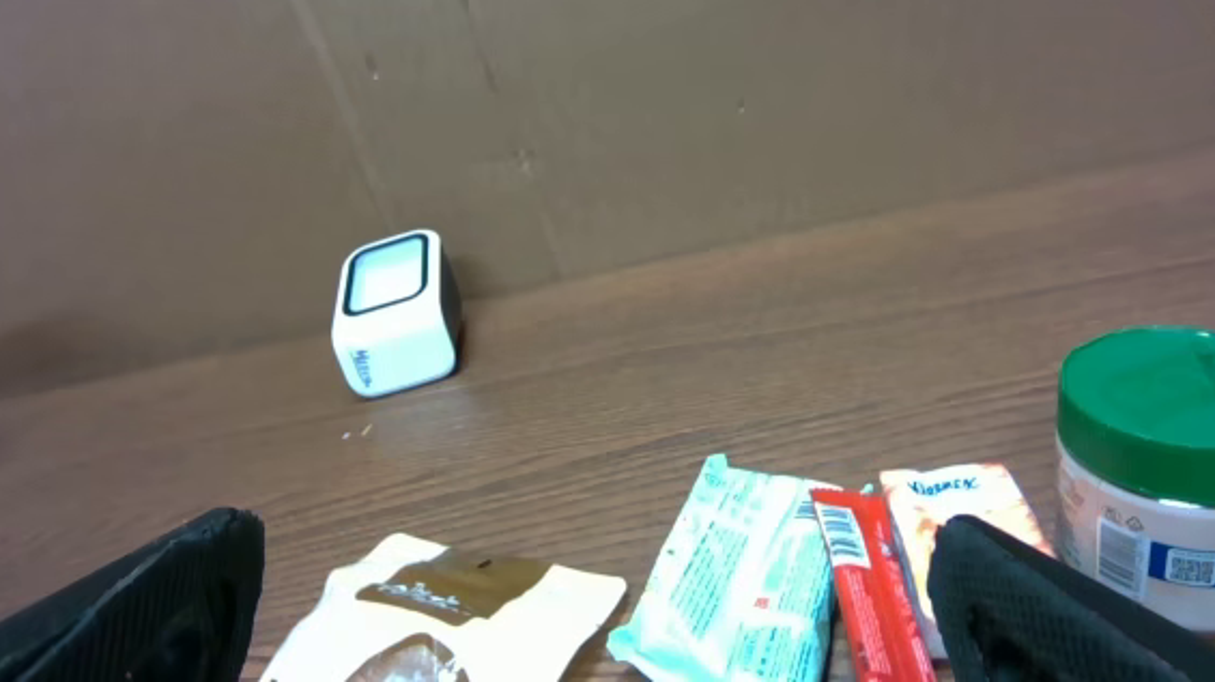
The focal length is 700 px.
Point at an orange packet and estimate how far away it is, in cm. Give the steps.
Pixel: (867, 523)
Endpoints: (837, 594), (903, 576)
Size in pixels = √((903 − 837)² + (594 − 576)²) = 68 px
Real size ≈ 2.7 cm
Depth = focal length × real size / size in pixels = 700 × 2.7 / 68 = 27.8 cm
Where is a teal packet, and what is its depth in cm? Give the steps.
Pixel: (738, 599)
Endpoints: (658, 559), (831, 609)
Size in pixels = √((831 − 658)² + (609 − 559)²) = 180 px
Real size ≈ 6.8 cm
Depth = focal length × real size / size in pixels = 700 × 6.8 / 180 = 26.4 cm
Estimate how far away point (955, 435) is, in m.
0.344
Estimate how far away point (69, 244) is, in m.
0.732
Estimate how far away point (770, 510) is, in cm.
30.8
